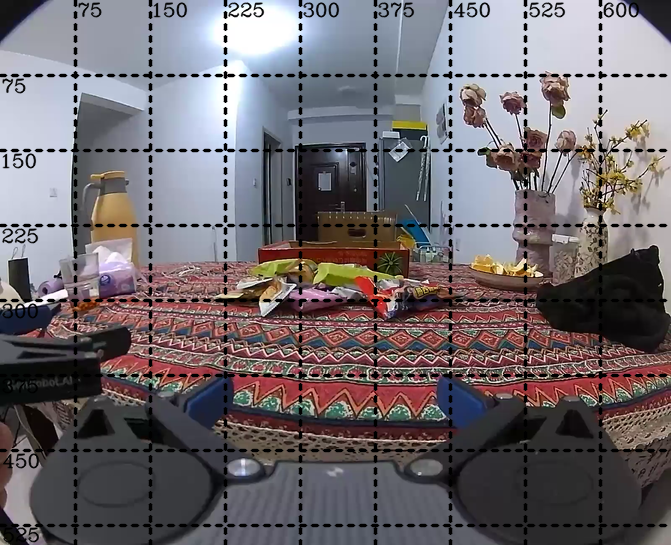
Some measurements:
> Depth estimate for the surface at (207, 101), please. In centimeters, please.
I'd estimate 262 cm.
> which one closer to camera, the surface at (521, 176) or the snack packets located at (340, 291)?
Going with the snack packets located at (340, 291).
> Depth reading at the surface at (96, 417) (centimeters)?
I'd estimate 6 cm.
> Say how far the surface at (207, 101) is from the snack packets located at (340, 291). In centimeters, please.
Somewhere around 334 cm.
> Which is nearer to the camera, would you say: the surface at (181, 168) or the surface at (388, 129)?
The surface at (181, 168), I think.
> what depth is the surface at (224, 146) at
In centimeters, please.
It's 275 cm away.
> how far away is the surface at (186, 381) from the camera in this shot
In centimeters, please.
Somewhere near 24 cm.
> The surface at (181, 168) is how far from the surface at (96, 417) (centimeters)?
Close to 354 cm.
